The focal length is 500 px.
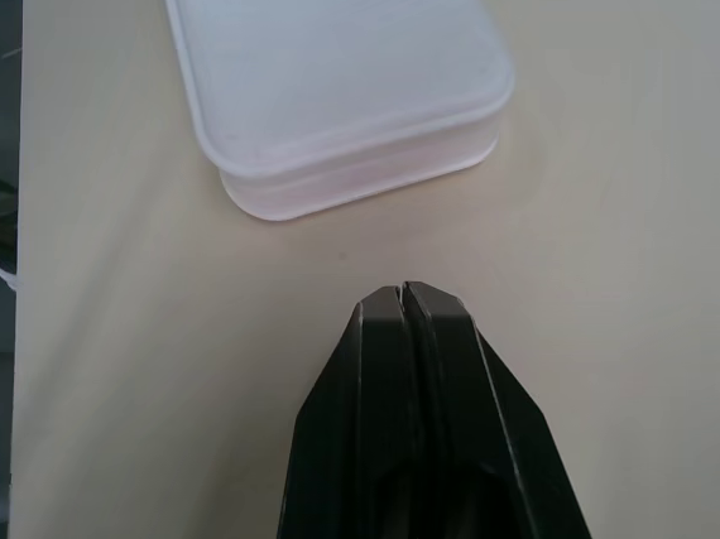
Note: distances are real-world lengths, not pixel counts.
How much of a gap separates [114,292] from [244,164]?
4.8 centimetres

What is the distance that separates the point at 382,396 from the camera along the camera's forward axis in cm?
6.2

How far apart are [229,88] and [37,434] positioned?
0.295 feet

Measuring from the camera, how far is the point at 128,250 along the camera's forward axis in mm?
128

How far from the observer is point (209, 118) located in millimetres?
115

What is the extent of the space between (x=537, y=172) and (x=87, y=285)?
0.391ft

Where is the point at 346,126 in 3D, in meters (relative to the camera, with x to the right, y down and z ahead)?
(-0.003, -0.032, 0.111)

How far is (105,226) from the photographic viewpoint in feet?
0.431

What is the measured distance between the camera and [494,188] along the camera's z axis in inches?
5.12

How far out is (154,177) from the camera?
136 mm

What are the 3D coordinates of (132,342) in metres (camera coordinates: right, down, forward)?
(-0.054, 0.017, 0.118)

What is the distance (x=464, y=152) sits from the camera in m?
0.126

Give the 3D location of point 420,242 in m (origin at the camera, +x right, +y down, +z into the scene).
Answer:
(0.015, -0.007, 0.125)

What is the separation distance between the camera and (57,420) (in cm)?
11.2

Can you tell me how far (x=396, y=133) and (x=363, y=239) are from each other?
2.8 centimetres

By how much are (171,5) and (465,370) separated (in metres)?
0.128

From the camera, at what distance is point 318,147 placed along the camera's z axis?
0.362 ft
